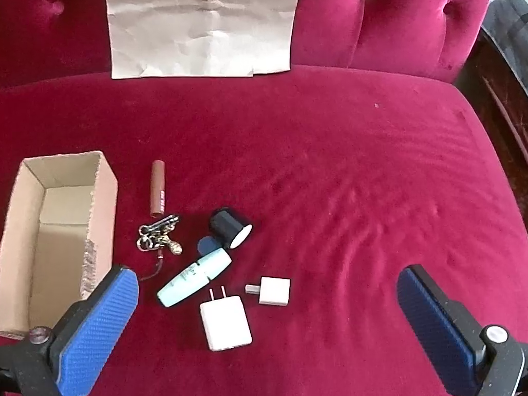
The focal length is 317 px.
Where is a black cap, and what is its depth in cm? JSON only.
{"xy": [230, 227], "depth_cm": 32.7}
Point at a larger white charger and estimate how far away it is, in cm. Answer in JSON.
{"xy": [226, 324], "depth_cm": 28.5}
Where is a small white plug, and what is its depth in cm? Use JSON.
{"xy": [273, 291], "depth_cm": 30.5}
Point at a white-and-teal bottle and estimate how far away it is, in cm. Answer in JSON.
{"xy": [194, 277], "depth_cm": 30.7}
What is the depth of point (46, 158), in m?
0.301
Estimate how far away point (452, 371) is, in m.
0.065
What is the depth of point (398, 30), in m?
0.495
